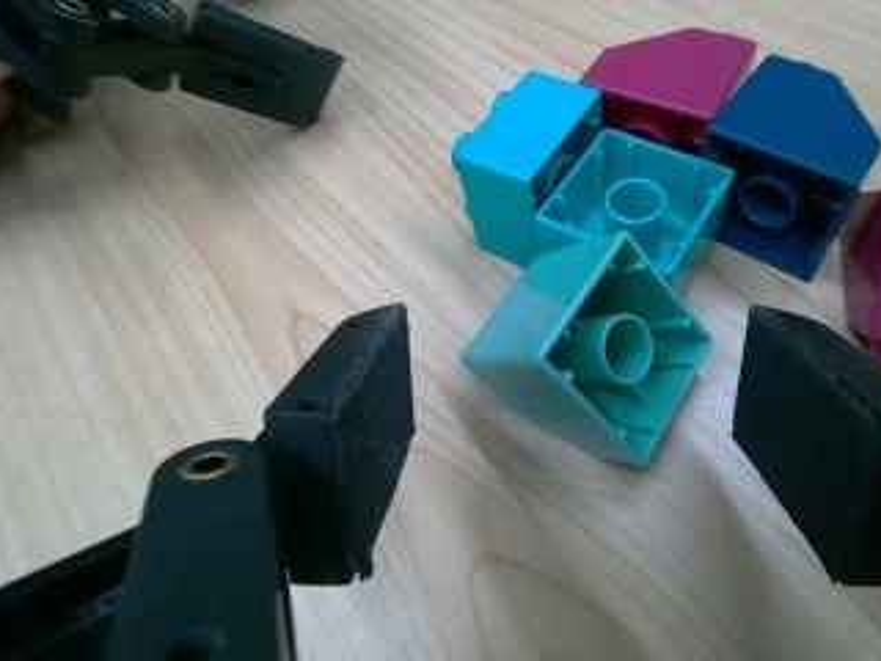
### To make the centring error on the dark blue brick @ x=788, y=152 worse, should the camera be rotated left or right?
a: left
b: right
a

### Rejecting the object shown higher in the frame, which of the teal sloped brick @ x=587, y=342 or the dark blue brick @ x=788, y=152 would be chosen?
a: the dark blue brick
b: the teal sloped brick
b

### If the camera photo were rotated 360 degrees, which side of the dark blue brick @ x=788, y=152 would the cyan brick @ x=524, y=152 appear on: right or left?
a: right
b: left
b

